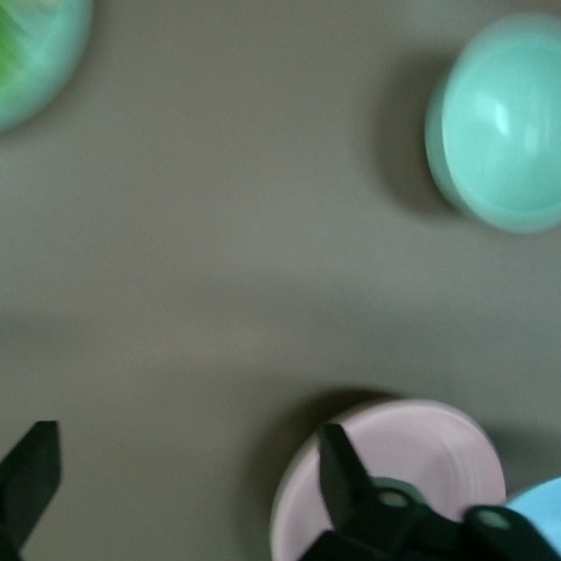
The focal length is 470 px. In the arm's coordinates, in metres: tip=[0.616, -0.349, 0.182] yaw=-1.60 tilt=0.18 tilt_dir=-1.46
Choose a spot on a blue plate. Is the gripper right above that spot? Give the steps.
Blue plate: at (54, 34)
Going straight down, the gripper lands at: (160, 347)
Offset right in the image: about -0.065 m
Offset up in the image: about 0.212 m
Image right, in the arm's axes = (cos(yaw), sin(yaw)) = (cos(-1.60), sin(-1.60)) = (-0.029, -1.000)
Image up, in the arm's axes = (-sin(yaw), cos(yaw)) = (1.000, -0.029)
Move = offset right * image right + offset up * image up = -0.065 * (-0.029, -1.000) + 0.212 * (1.000, -0.029) = (0.214, 0.059) m
Goal = tip + move = (0.616, -0.349) + (0.214, 0.059) = (0.830, -0.290) m
Length of the move = sqrt(0.214^2 + 0.059^2) = 0.222 m
Lined up (within 0.02 m)? 0.222 >= 0.02, so no
